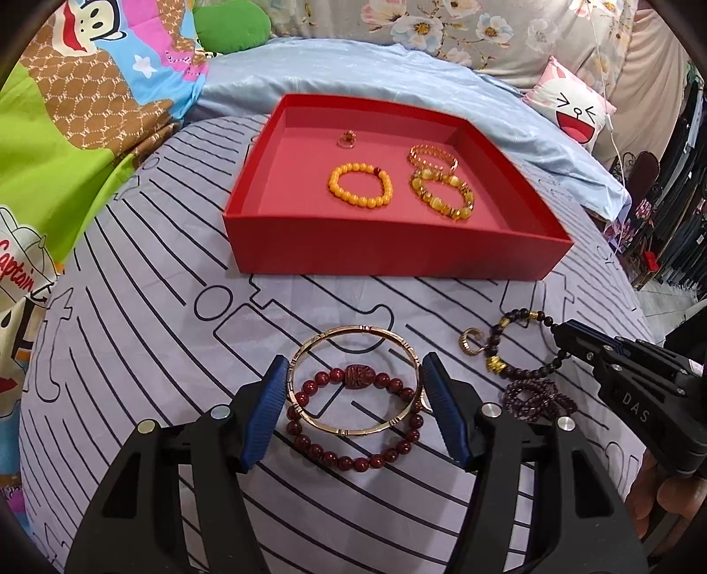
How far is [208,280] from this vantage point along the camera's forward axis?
0.520ft

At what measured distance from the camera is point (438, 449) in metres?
0.120

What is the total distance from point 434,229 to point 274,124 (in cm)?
19.4

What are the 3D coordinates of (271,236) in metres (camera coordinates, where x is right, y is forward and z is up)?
(-0.044, 0.137, 0.027)

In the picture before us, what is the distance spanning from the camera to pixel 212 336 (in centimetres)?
13.8

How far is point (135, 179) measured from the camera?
214mm

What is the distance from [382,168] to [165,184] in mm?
225

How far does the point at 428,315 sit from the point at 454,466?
0.093 meters

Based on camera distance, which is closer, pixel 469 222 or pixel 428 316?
pixel 428 316

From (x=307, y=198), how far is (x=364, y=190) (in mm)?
52

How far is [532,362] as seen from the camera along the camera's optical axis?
0.507 ft

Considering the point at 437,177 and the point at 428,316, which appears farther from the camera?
the point at 437,177

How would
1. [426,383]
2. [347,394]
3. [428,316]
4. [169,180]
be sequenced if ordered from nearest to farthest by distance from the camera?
1. [426,383]
2. [347,394]
3. [428,316]
4. [169,180]

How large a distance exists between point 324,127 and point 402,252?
23.9 cm

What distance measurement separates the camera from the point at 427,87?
17.51 inches

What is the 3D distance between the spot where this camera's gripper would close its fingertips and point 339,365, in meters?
0.014

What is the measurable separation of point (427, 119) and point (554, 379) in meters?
0.324

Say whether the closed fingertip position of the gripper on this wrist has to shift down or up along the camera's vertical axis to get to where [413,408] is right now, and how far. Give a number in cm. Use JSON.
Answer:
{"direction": "down", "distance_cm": 2.8}

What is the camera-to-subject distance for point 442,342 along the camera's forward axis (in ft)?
0.511

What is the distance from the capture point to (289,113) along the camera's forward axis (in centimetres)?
27.7

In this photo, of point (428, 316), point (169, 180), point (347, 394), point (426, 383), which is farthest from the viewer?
point (169, 180)

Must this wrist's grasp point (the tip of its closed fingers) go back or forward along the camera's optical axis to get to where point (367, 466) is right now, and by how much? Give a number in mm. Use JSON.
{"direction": "back", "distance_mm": 22}

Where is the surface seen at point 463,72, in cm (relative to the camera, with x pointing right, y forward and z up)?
(44.7, 77.9, 87.5)

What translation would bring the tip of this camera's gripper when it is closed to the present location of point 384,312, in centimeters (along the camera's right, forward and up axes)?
(1.9, 3.2, 2.0)

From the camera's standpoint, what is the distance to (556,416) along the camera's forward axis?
0.126 metres

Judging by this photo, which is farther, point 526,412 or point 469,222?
point 469,222

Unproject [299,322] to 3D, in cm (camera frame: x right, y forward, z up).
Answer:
(-3.1, 15.2, -2.0)
